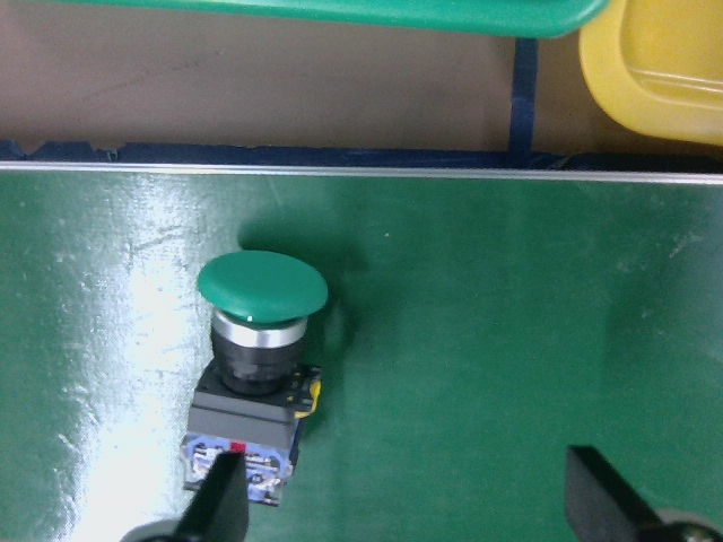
| required lateral move for the green button | Left. |
| the green button range from camera | 157 mm. |
| wrist frame vert delta from the gripper axis to the green button | 38 mm up. |
